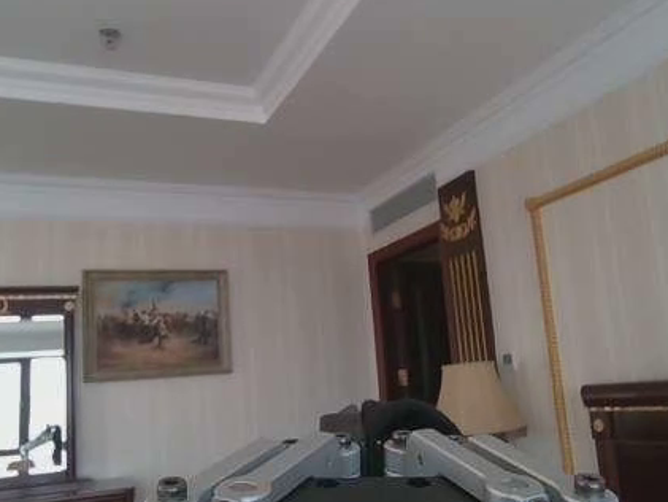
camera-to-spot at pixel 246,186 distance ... 12.6 feet
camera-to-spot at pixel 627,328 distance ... 7.5 feet
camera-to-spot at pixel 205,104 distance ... 9.3 feet
